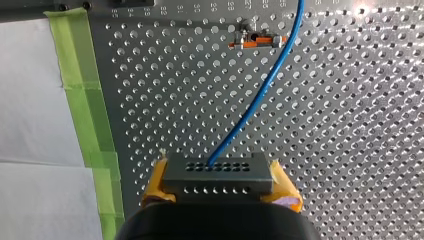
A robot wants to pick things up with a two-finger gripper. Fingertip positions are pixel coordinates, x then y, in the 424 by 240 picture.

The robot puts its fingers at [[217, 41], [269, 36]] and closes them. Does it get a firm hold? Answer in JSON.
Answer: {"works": false, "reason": "finger_hits_object"}

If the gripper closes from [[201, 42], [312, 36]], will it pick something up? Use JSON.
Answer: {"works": true}

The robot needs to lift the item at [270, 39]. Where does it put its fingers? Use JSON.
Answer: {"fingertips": [[255, 59], [257, 16]]}

